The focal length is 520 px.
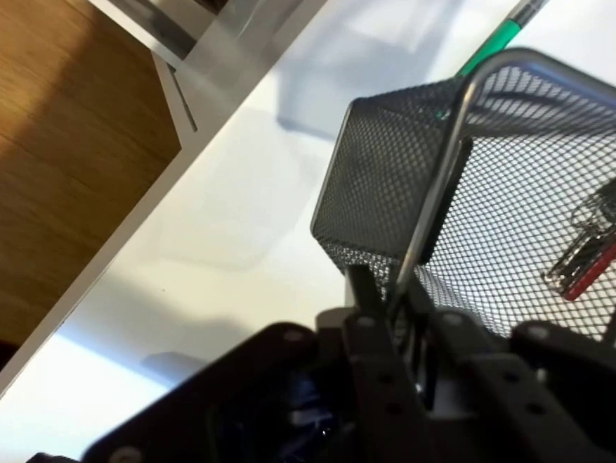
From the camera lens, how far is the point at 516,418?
0.286ft

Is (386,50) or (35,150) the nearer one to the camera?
(386,50)

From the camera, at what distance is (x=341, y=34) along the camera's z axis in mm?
313

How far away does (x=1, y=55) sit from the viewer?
2.937 ft

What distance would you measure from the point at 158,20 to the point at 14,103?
1.564 feet

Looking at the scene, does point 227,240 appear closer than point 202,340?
Yes

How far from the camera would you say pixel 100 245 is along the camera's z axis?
114.8cm

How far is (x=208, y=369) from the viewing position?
0.11 metres

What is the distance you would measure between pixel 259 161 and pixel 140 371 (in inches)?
7.80

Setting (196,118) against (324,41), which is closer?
(324,41)

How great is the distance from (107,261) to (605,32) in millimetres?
381

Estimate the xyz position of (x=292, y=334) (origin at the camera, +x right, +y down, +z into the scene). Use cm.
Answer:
(-0.4, 2.4, 11.9)

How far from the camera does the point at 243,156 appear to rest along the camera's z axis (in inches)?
13.18

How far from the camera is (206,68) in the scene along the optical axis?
0.46 meters

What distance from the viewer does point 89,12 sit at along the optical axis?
2.974 ft

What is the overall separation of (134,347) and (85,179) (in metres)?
0.77

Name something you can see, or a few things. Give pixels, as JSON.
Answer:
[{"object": "basket", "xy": [487, 198]}]

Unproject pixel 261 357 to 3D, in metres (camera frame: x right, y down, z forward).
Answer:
(-0.010, 0.027, 0.110)
